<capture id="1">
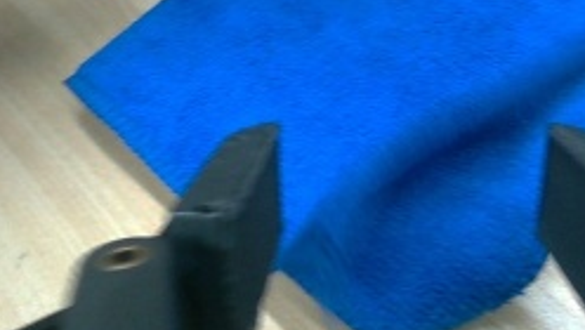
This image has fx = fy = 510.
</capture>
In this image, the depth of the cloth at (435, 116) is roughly 0.142m.
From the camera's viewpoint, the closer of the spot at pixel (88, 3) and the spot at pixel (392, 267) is the spot at pixel (392, 267).
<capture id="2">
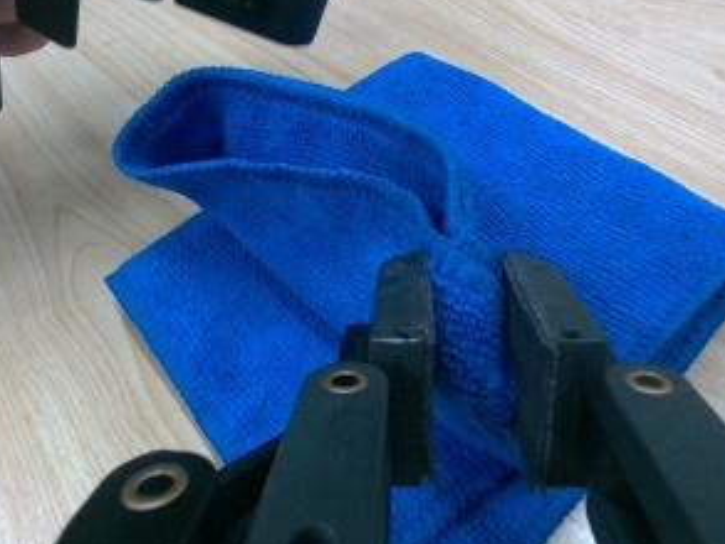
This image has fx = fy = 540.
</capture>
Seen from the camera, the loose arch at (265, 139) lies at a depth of 0.146m.
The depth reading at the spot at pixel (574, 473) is 0.075m.
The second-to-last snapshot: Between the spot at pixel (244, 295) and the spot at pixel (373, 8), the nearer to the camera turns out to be the spot at pixel (244, 295).
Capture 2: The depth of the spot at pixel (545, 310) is 0.080m.
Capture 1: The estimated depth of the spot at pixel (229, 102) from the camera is 0.169m.
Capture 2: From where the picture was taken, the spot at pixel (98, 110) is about 0.278m away.
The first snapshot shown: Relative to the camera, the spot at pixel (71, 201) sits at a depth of 0.173m.
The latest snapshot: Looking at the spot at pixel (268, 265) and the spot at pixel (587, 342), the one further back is the spot at pixel (268, 265).
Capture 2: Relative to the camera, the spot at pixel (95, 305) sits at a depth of 0.201m.
